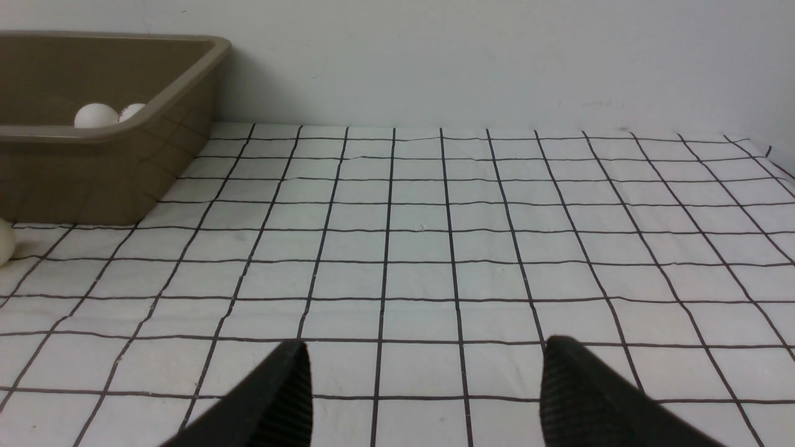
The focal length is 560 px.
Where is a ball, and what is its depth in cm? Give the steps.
Position in the image: (4, 242)
Edge pixels: (8, 222), (8, 260)
Span in pixels = 260 - 222 = 38 px
Physical span ≈ 2.6 cm
Distance from the camera = focal length * physical span / span in pixels = 560 * 2.6 / 38 = 38.3 cm
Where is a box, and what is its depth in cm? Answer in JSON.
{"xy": [93, 168], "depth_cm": 39.2}
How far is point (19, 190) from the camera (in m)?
0.412
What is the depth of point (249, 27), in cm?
54.1
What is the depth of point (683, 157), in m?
0.537
